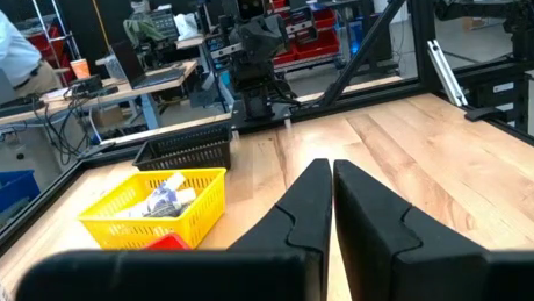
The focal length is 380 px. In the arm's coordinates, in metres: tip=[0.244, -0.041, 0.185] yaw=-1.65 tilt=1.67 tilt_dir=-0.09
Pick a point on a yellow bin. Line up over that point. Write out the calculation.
Yellow bin: pixel (117, 233)
Where the gripper would land: below the image
Error right in the image: about -0.245 m
Error up in the image: about 0.273 m
Image right, in the arm's axes = (cos(yaw), sin(yaw)) = (cos(-1.65), sin(-1.65)) = (-0.079, -0.997)
Image up, in the arm's axes = (-sin(yaw), cos(yaw)) = (0.997, -0.079)
Move = error right * image right + error up * image up = -0.245 * (-0.079, -0.997) + 0.273 * (0.997, -0.079) = (0.292, 0.223) m
New position = tip + move = (0.244, -0.041) + (0.292, 0.223) = (0.536, 0.182) m
Distance to move = sqrt(0.292^2 + 0.223^2) = 0.367 m
Lined up before moving (within 0.02 m)? 0.367 >= 0.02, so no
